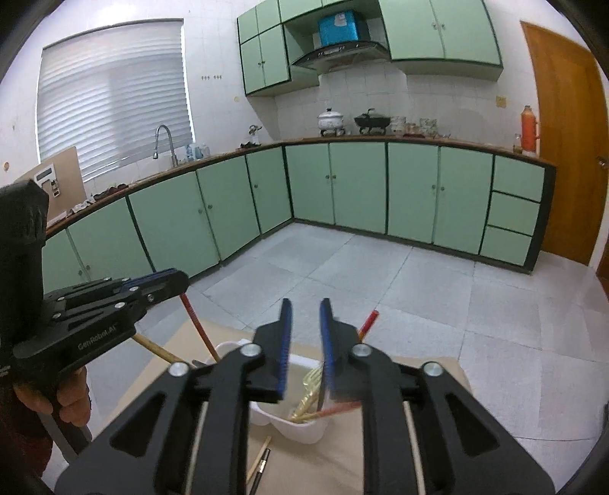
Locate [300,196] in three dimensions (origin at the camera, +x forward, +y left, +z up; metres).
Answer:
(2.070, 0.049, 0.476)

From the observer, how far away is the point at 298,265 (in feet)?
5.175

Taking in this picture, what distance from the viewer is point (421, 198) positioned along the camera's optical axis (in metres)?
1.401

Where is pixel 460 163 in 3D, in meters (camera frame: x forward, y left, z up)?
(1.118, -0.937, 0.523)

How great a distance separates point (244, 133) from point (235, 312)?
1.808 metres

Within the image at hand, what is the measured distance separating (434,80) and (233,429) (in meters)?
2.150

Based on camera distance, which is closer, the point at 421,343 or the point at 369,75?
the point at 421,343

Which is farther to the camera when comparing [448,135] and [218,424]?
[448,135]

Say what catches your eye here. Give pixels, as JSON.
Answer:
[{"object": "dark pen-like utensil", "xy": [263, 459]}]

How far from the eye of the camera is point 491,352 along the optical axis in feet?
2.366

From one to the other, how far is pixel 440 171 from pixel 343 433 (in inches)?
57.63

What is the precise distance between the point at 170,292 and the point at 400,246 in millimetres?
1689

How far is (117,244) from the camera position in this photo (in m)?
1.044

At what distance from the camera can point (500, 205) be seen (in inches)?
41.11

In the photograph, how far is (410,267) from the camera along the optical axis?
4.567 feet

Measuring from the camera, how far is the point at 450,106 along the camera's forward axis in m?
1.322

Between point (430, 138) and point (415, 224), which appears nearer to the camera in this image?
point (430, 138)

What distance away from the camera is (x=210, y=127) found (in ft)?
6.030
